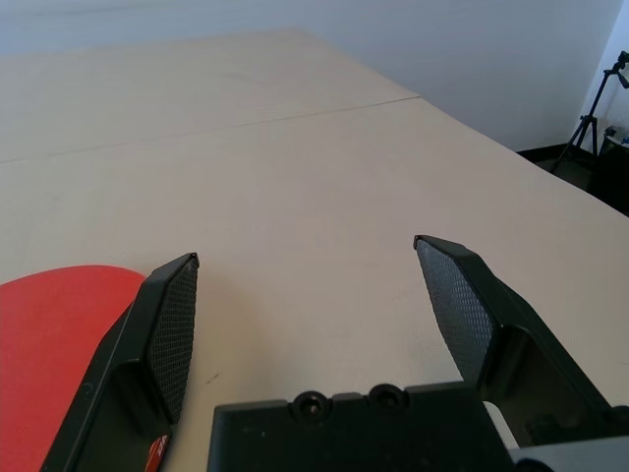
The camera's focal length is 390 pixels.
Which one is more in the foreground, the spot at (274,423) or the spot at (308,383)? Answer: the spot at (274,423)
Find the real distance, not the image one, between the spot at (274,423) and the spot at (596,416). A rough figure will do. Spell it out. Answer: two inches
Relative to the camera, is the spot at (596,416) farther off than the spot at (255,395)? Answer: no
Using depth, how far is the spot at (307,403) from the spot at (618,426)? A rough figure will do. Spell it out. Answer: two inches
